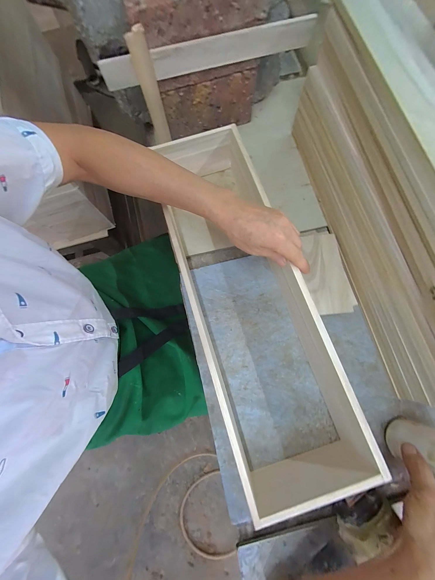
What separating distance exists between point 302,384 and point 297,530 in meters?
0.194

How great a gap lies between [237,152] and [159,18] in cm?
20.0

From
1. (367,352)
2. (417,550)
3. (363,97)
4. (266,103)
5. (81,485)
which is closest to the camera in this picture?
(417,550)

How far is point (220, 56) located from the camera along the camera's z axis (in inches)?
13.83

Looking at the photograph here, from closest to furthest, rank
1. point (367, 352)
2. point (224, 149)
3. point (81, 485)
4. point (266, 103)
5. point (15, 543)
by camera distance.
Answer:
point (15, 543) → point (367, 352) → point (224, 149) → point (266, 103) → point (81, 485)

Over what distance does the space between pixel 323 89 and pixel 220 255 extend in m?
0.317

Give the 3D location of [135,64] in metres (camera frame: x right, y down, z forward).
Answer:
(-0.128, -0.355, 0.329)

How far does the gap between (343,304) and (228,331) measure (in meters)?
0.203

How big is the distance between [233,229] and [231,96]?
1.139ft

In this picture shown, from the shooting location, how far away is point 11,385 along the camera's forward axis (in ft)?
0.579

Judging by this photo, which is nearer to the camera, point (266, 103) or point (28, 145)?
point (28, 145)

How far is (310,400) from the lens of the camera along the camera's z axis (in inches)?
13.48

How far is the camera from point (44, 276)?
0.227m

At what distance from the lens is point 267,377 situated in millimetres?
353

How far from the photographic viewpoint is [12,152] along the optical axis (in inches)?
8.32

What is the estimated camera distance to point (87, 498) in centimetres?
86.4

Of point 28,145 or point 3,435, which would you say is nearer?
point 3,435

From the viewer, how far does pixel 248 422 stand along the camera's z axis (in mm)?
338

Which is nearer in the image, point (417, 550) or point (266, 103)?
point (417, 550)

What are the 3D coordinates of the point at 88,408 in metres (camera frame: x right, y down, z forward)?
(-0.136, 0.126, 0.222)

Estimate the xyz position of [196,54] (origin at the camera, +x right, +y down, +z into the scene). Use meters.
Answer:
(-0.035, -0.384, 0.342)

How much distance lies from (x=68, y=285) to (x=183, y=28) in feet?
1.335

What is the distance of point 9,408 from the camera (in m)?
0.166
